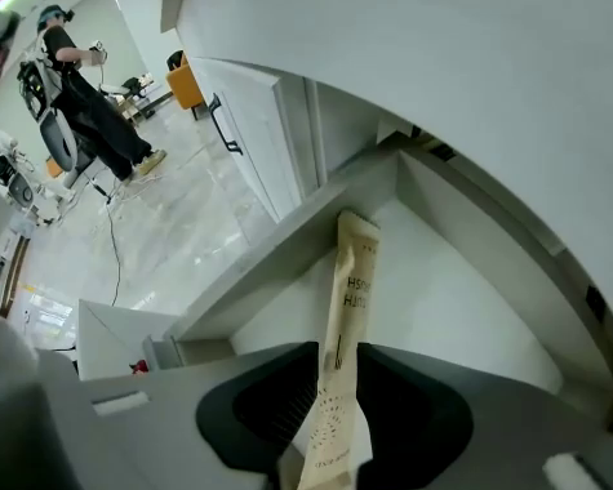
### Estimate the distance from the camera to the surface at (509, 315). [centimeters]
9.8

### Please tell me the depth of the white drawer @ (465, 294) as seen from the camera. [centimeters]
11.7

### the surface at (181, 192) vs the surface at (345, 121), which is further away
surface at (181, 192)

